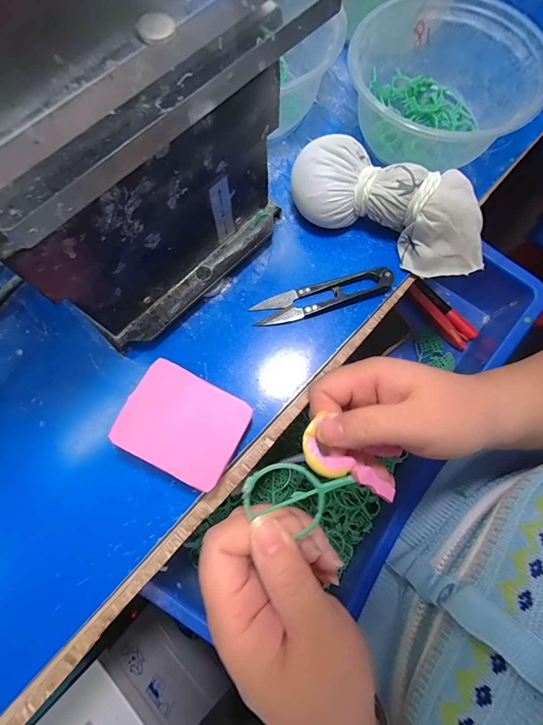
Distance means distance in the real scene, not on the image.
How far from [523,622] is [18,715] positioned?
0.889 ft

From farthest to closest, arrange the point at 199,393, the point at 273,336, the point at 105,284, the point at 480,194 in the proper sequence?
the point at 480,194
the point at 273,336
the point at 199,393
the point at 105,284

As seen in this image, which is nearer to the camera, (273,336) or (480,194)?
(273,336)

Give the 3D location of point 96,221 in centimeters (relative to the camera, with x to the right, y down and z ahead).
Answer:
(-7.8, -6.2, 15.1)

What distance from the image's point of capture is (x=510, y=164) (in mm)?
283

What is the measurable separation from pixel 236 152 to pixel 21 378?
20.7 centimetres

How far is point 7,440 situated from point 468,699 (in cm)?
29.6

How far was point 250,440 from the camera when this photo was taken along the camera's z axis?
0.742 ft

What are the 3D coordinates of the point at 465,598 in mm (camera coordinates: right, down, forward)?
(106, 129, 187)

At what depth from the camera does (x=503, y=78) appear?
260 millimetres

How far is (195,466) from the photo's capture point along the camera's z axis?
20.5cm

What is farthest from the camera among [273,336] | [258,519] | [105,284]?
[273,336]

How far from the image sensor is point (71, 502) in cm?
21.6

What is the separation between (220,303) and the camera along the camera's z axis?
0.25 meters

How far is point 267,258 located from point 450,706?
0.28 meters

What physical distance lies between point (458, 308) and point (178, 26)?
0.39m

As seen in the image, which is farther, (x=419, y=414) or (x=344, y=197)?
(x=344, y=197)

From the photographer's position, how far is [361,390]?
19.3 centimetres

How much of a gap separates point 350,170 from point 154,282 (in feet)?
0.50

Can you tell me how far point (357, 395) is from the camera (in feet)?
0.64

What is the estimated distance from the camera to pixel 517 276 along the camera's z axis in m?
0.33

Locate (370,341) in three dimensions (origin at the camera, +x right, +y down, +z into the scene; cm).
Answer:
(11.0, -2.3, 38.2)

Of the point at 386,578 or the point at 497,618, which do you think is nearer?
the point at 497,618
